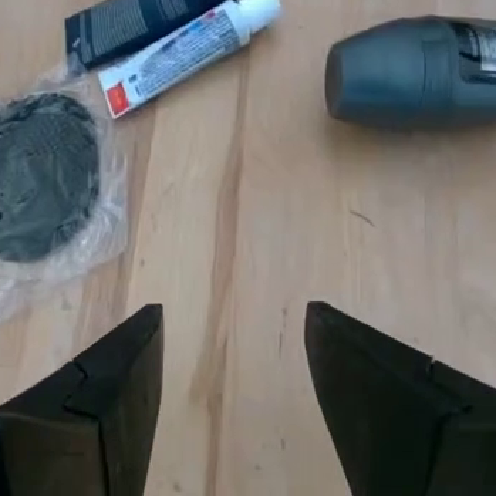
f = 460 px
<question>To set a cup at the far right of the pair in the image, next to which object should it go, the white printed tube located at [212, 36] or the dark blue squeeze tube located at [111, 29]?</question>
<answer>the white printed tube</answer>
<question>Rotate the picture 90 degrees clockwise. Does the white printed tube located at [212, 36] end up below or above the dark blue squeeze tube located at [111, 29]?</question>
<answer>below</answer>
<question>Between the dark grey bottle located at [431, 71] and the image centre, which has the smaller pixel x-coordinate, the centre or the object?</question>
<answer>the centre</answer>
